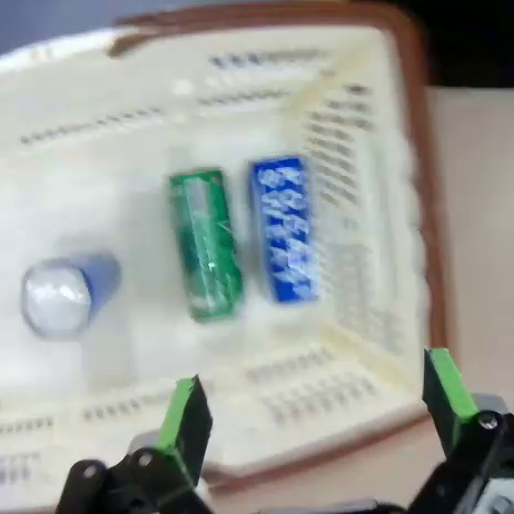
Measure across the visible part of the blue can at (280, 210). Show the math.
Actual span: about 12.6 cm
Endpoints: (276, 158), (289, 303)
Apparent span = sqrt((289 - 276)^2 + (303 - 158)^2) = 146 px
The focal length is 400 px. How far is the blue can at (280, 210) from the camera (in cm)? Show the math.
Distance = focal length * actual span / apparent span = 400 * 12.6 / 146 = 34.5 cm
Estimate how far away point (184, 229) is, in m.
0.323
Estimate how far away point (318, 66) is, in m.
0.259
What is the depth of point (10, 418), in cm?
29.0
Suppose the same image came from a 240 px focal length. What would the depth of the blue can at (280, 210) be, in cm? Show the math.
Distance = focal length * actual span / apparent span = 240 * 12.6 / 146 = 20.7 cm
